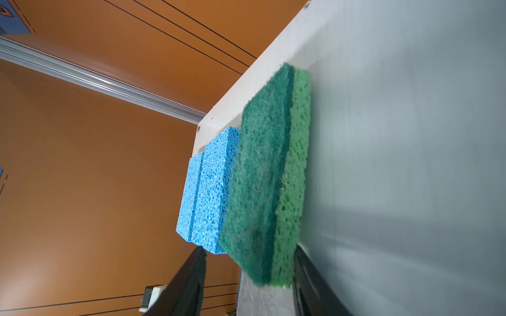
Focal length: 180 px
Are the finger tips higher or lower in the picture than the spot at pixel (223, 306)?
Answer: Higher.
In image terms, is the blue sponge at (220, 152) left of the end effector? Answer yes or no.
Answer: Yes.
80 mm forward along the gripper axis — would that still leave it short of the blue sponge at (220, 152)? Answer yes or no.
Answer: Yes.
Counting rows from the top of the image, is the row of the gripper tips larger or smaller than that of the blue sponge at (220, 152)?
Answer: Larger.
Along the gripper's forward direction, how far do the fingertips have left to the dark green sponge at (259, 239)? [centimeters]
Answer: 0.5 cm.
